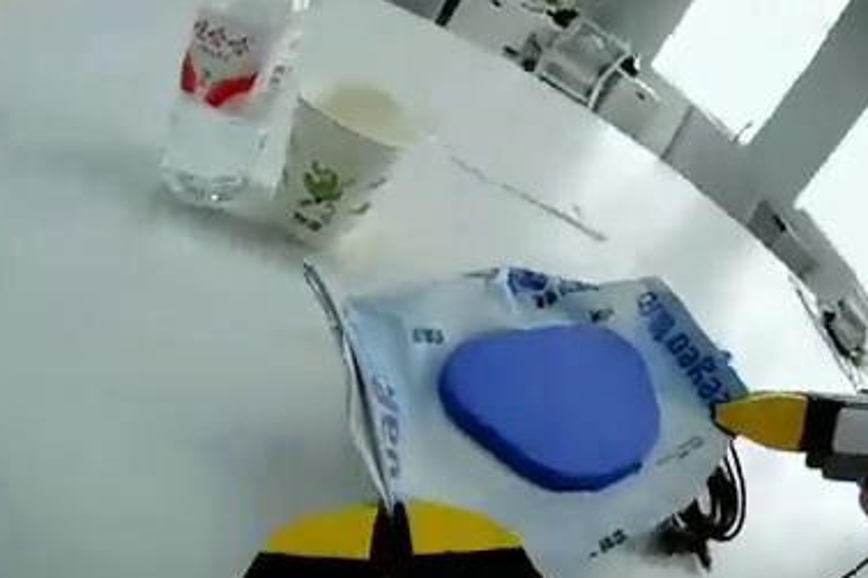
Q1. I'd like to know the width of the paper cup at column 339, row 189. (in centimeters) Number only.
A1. 5

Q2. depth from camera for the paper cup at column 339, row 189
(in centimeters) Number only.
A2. 25

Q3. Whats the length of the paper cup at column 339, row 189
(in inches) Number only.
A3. 4

